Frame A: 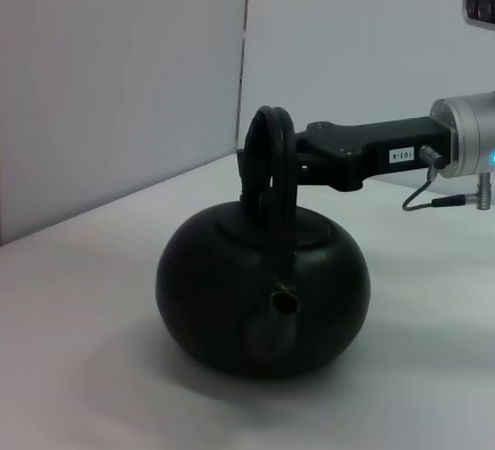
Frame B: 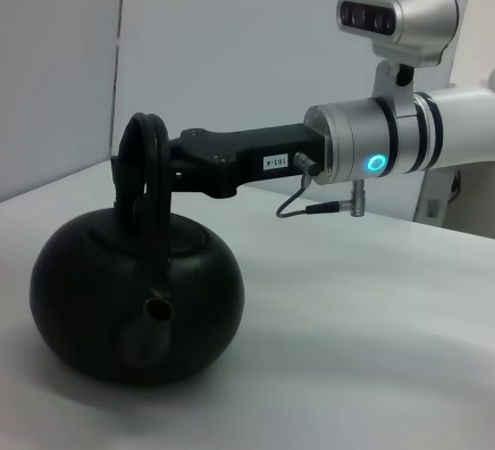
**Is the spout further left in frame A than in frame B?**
No

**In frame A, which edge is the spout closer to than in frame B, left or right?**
Right

